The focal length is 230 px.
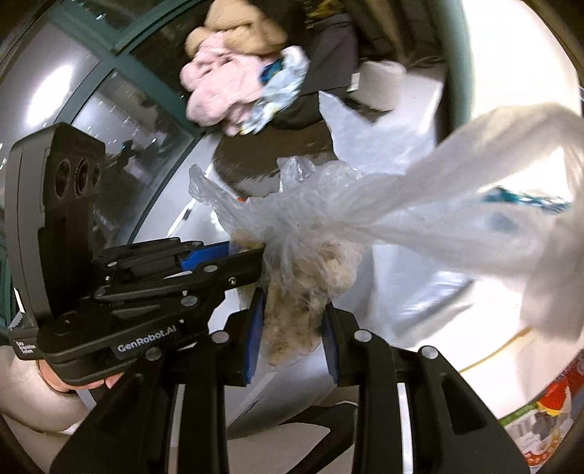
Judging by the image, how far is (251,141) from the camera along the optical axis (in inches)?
16.41

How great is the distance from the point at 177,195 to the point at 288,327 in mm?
680

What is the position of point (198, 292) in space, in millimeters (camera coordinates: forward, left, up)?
(95, 42, -24)

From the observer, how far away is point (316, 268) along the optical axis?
0.110 m

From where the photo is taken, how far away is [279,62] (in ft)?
1.049

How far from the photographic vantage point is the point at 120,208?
0.663 m

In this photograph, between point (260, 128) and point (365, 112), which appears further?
point (260, 128)

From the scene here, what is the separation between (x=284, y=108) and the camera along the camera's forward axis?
0.348 m

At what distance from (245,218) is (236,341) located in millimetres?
73

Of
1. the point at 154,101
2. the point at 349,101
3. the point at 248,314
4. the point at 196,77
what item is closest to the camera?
the point at 248,314

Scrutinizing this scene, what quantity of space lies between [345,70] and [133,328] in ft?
1.158

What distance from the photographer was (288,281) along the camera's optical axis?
0.112 meters

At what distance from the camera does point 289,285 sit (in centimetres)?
11.1

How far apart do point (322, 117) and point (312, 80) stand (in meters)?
0.064

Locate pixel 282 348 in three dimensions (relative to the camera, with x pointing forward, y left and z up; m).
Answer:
(0.109, 0.004, -0.058)

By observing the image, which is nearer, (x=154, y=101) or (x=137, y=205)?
(x=154, y=101)

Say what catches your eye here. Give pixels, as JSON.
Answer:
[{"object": "bag", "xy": [493, 204]}]

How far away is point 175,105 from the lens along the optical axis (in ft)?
2.028
